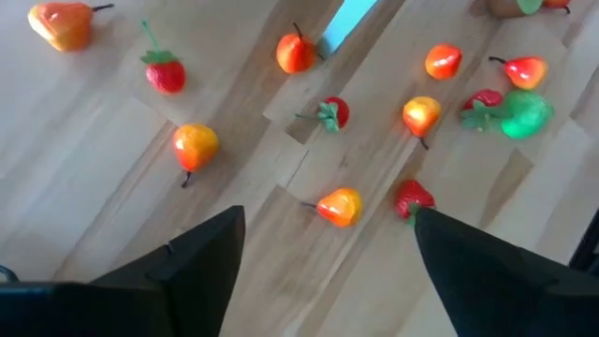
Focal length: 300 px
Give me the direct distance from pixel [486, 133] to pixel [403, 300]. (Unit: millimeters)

roughly 186mm

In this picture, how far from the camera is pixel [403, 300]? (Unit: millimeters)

286mm or so.

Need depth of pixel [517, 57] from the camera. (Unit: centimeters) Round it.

I'd estimate 32cm.

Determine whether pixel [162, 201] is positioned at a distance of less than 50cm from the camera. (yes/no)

Yes

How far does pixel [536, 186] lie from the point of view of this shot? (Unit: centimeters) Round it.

Approximately 32cm.

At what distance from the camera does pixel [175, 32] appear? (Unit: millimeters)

About 236mm from the camera.

